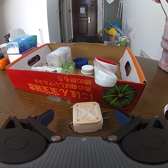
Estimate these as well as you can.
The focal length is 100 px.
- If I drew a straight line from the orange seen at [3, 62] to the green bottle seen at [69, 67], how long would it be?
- 37 centimeters
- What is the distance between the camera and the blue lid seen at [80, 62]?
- 33 centimeters
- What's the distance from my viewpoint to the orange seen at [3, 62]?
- 34 centimeters
